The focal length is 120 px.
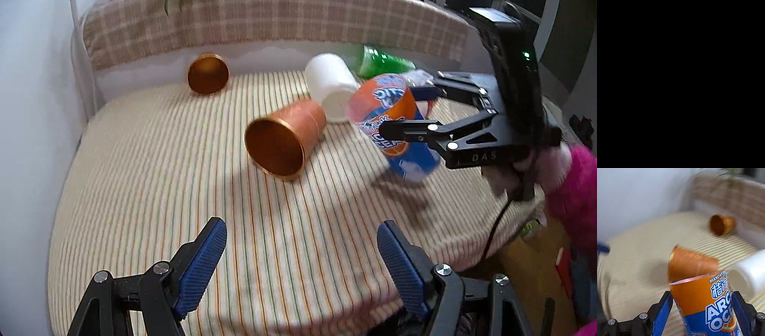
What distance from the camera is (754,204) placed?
27.4 centimetres

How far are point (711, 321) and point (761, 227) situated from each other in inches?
12.71

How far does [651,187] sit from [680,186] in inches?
5.55

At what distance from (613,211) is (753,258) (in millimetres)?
522

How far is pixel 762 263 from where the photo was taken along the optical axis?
0.161 meters

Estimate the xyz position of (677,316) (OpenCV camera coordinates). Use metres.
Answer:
(-0.009, 0.107, 0.173)

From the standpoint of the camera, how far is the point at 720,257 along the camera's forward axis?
0.915ft

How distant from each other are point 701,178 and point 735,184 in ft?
0.624

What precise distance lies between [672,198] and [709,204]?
17.9cm

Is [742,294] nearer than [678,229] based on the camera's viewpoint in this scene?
Yes

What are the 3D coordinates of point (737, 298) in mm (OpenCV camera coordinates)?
(48, 41, 87)

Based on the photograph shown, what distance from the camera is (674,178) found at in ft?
1.514

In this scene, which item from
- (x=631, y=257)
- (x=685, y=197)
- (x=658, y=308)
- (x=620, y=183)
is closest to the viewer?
(x=658, y=308)

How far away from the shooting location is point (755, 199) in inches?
10.40

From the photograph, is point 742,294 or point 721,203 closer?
point 742,294

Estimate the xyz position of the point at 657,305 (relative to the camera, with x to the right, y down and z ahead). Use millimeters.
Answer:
(-22, 44, 89)

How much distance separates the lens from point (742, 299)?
0.084 metres

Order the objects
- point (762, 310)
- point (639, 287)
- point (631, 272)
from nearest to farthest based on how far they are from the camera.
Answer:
1. point (762, 310)
2. point (639, 287)
3. point (631, 272)

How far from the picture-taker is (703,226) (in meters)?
0.412

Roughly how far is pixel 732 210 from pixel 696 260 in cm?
28.0

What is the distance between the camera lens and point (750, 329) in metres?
0.052

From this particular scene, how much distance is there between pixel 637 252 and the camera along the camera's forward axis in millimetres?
316

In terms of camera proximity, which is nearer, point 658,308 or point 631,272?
point 658,308
